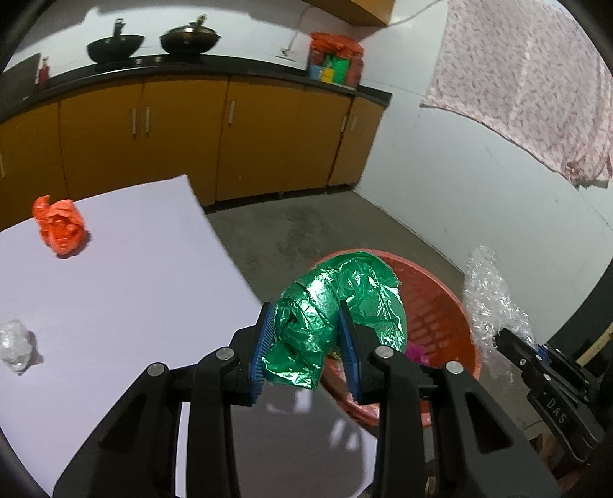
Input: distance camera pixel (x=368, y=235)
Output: 137.1 cm.
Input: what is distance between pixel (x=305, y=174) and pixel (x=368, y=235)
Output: 53.6 cm.
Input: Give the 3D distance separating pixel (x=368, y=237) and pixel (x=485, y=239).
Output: 77.0 cm.
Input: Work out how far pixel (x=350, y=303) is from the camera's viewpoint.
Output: 11.4 cm.
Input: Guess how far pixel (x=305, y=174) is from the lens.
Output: 140.3 cm.
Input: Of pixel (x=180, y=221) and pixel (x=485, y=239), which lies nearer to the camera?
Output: Pixel (x=180, y=221).
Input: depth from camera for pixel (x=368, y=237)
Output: 136.0 cm.
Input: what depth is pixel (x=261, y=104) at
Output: 94.3 cm.
